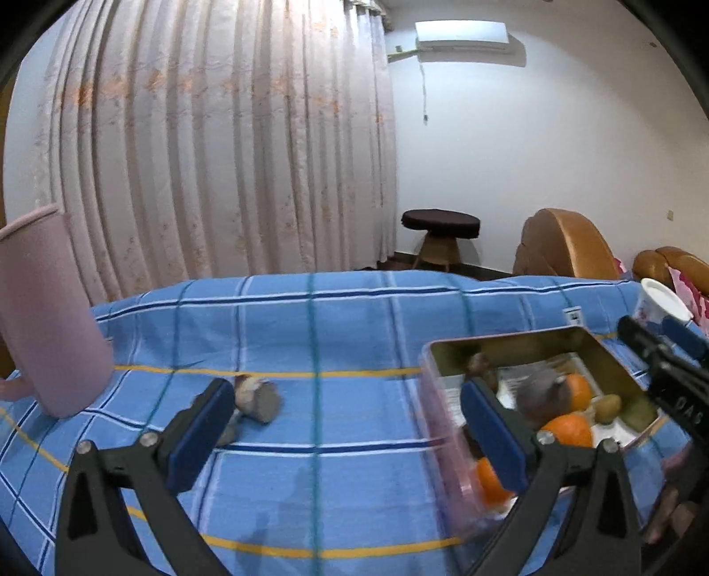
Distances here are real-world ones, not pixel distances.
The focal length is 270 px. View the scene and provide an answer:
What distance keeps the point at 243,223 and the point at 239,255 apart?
0.468 ft

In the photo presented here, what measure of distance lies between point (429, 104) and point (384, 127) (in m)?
0.509

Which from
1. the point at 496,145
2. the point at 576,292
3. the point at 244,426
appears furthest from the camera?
the point at 496,145

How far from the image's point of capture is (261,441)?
0.592ft

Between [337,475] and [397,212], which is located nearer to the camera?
[337,475]

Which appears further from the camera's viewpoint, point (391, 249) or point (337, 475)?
point (391, 249)

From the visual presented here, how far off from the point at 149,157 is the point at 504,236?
2.515 metres

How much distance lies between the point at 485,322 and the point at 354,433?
16.9 cm

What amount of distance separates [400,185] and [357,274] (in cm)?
230.3

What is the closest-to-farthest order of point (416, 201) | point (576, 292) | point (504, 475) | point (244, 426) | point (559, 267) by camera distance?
point (504, 475), point (244, 426), point (576, 292), point (559, 267), point (416, 201)

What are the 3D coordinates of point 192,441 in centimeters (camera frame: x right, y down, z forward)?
(-4.9, 4.4, 6.7)

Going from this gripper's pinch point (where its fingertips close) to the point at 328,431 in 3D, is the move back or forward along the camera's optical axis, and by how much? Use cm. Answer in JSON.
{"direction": "forward", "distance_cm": 6.0}

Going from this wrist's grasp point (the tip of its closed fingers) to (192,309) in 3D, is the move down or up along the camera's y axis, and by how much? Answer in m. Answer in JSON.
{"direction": "up", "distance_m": 0.028}

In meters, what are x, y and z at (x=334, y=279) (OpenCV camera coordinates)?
(-0.013, -0.025, 0.287)

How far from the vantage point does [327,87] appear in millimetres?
1244

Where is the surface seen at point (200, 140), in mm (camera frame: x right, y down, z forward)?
(-583, -646, 818)

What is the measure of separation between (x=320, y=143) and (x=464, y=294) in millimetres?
1445

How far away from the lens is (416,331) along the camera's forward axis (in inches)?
9.95

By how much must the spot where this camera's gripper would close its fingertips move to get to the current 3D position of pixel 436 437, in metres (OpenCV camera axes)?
(0.064, 0.060, 0.037)

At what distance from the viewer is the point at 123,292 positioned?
0.679 m

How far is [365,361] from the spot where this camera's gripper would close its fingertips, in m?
0.122

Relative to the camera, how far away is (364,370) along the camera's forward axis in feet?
0.808

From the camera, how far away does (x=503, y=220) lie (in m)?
2.015

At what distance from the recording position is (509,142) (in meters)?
1.674

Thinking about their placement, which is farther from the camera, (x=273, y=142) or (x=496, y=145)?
(x=496, y=145)

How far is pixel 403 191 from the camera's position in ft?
7.567

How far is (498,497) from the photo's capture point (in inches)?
4.31
